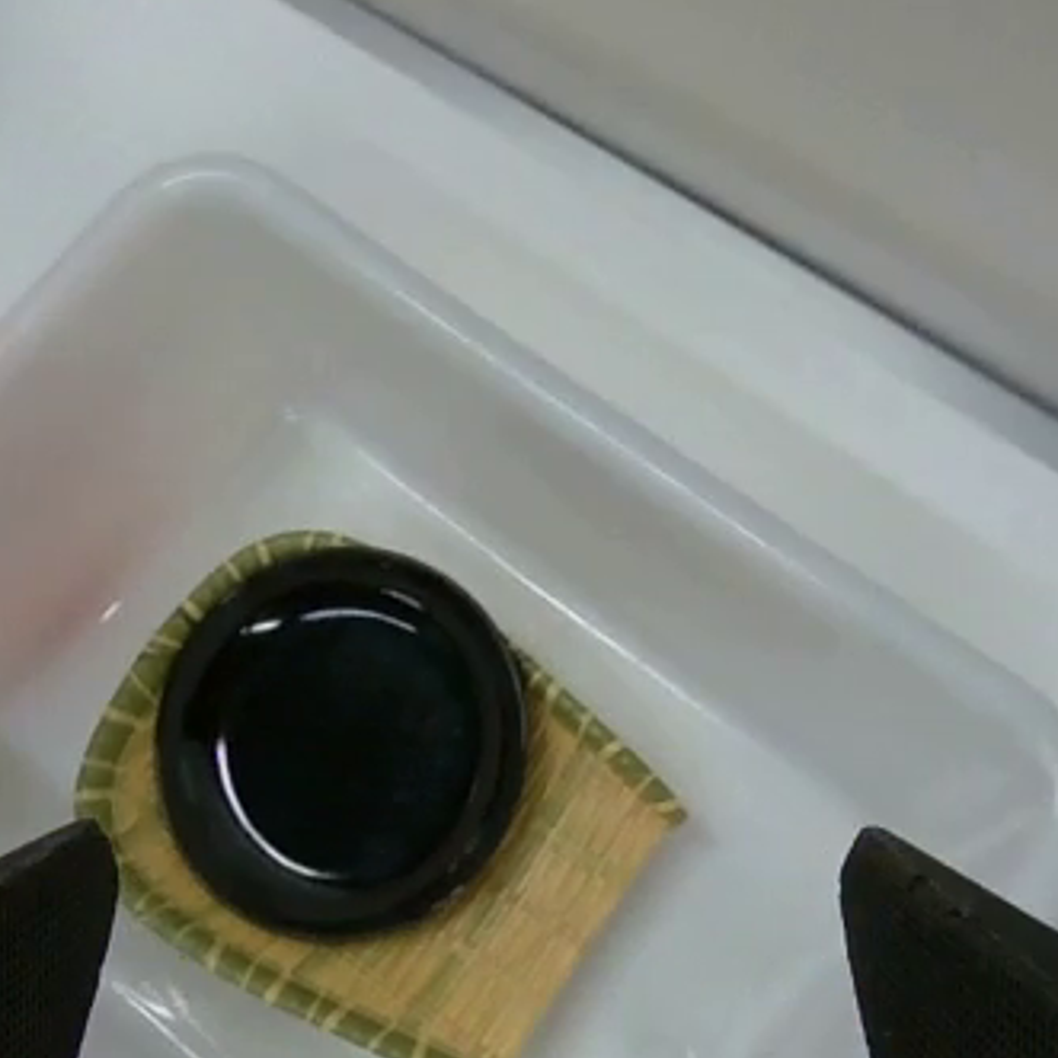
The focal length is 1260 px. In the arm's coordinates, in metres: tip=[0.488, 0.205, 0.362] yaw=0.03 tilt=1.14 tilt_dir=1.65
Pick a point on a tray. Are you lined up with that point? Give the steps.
Tray: at (714, 963)
Going straight down, the gripper lands at: (615, 980)
Offset right in the picture ≈ 0.037 m
Offset up in the picture ≈ 0.006 m
Picture right, in the arm's axes = (cos(yaw), sin(yaw)) = (cos(0.03), sin(0.03)) = (1.000, 0.030)
Picture up, in the arm's axes = (-sin(yaw), cos(yaw)) = (-0.030, 1.000)
Move = offset right · picture right + offset up · picture up = 0.037 · (1.000, 0.030) + 0.006 · (-0.030, 1.000) = (0.037, 0.007) m
Target = tip + move = (0.488, 0.205) + (0.037, 0.007) = (0.525, 0.212) m
Distance to move = √(0.037² + 0.007²) = 0.038 m
Lined up (within 0.02 m)? 0.038 ≥ 0.02, so no
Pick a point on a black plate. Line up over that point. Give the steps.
Black plate: at (340, 733)
Going straight down, the gripper lands at: (615, 980)
Offset right in the picture ≈ -0.101 m
Offset up in the picture ≈ 0.090 m
Picture right, in the arm's axes = (cos(yaw), sin(yaw)) = (cos(0.03), sin(0.03)) = (1.000, 0.030)
Picture up, in the arm's axes = (-sin(yaw), cos(yaw)) = (-0.030, 1.000)
Move = offset right · picture right + offset up · picture up = -0.101 · (1.000, 0.030) + 0.090 · (-0.030, 1.000) = (-0.104, 0.087) m
Target = tip + move = (0.488, 0.205) + (-0.104, 0.087) = (0.384, 0.292) m
Distance to move = √((-0.104)² + 0.087²) = 0.136 m
Lined up before moving (within 0.02 m)? 0.136 ≥ 0.02, so no
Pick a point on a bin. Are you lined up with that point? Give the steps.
Bin: at (928, 685)
Going straight down, the gripper lands at: (615, 980)
Offset right in the picture ≈ 0.098 m
Offset up in the picture ≈ 0.077 m
Picture right, in the arm's axes = (cos(yaw), sin(yaw)) = (cos(0.03), sin(0.03)) = (1.000, 0.030)
Picture up, in the arm's axes = (-sin(yaw), cos(yaw)) = (-0.030, 1.000)
Move = offset right · picture right + offset up · picture up = 0.098 · (1.000, 0.030) + 0.077 · (-0.030, 1.000) = (0.096, 0.080) m
Target = tip + move = (0.488, 0.205) + (0.096, 0.080) = (0.584, 0.285) m
Distance to move = √(0.096² + 0.080²) = 0.125 m
Lined up (within 0.02 m)? 0.125 ≥ 0.02, so no
